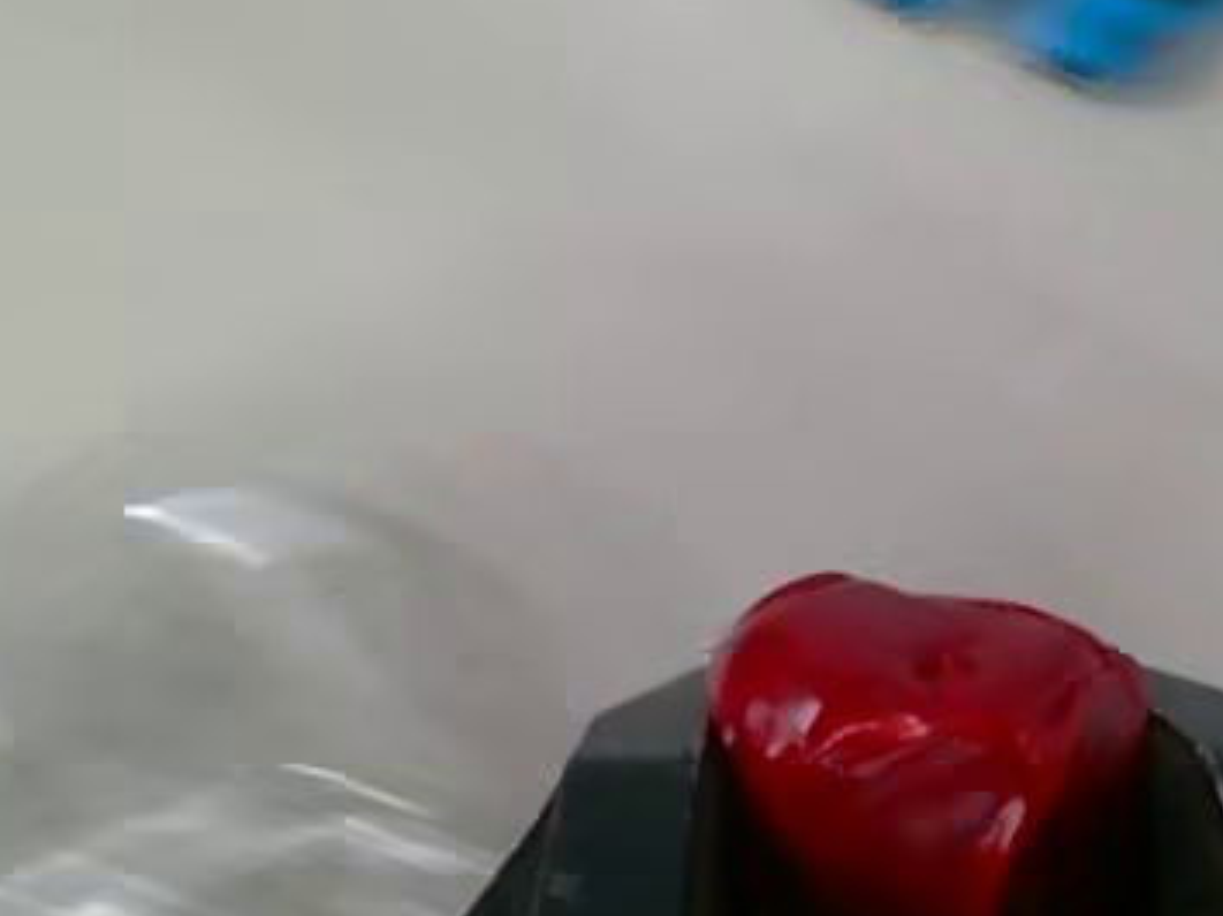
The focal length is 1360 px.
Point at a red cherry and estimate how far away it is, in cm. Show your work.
Location: (931, 751)
Endpoints: (738, 790), (1126, 854)
Size in the image = √((1126 − 738)² + (854 − 790)²) = 393 px
Physical size ≈ 2.3 cm
Depth = focal length × physical size / size in the image = 1360 × 2.3 / 393 = 8.0 cm
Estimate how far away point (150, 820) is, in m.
0.285
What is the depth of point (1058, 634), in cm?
8.3
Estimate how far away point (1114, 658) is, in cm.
8.3
